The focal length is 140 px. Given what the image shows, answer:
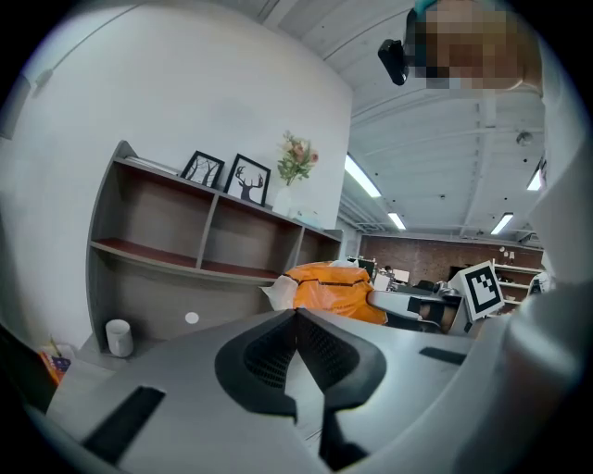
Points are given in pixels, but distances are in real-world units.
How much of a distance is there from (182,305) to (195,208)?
34.5cm

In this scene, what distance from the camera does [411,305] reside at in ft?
0.46

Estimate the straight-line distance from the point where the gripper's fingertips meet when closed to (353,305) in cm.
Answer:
10.4

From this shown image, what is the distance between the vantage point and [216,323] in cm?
45.9

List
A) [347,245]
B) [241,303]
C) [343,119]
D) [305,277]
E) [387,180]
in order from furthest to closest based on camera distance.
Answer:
[347,245] > [387,180] > [343,119] > [241,303] > [305,277]

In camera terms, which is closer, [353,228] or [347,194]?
[347,194]

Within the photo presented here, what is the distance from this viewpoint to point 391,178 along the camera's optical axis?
7.613 feet

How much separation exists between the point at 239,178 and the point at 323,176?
0.50 metres

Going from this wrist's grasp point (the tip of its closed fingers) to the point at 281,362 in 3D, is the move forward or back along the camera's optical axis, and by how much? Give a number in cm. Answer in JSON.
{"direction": "back", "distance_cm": 2.8}

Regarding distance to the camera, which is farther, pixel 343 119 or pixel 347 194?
pixel 347 194

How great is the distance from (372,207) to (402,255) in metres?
2.14

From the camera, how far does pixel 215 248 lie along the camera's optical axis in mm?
454

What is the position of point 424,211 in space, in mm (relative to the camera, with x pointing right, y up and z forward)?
(3404, 688, 2943)

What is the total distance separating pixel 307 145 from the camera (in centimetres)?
43.9

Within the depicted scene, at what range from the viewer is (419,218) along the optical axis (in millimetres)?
3402

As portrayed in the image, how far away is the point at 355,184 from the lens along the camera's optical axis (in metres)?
2.86

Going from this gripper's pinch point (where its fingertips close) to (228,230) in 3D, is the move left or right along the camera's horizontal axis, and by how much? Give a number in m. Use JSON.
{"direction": "left", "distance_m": 0.259}

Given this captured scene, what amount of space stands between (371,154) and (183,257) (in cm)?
262.6

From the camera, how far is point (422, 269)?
3.60 metres

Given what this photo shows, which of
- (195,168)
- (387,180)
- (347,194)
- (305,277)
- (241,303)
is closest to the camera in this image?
(305,277)

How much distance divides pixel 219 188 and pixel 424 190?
11.464ft

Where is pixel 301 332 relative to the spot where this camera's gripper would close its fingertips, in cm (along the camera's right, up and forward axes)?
(-0.5, -2.2, -1.3)

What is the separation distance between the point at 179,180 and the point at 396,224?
463.3 centimetres

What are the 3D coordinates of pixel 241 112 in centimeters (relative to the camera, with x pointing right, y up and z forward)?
(-24.3, 54.3, 46.3)

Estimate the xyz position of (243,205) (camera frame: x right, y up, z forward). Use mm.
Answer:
(-161, 96, 396)

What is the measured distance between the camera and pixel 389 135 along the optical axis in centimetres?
146.1

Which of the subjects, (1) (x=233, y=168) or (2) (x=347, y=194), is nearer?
(1) (x=233, y=168)
